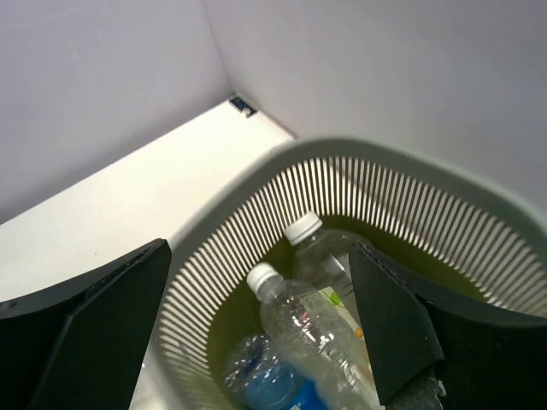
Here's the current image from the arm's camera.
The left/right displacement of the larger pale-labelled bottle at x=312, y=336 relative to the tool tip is 41 mm right.
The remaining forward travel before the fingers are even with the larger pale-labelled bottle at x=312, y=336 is 20 mm.
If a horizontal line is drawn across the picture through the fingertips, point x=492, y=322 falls below it.
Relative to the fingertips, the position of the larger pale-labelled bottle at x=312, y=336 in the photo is lower.
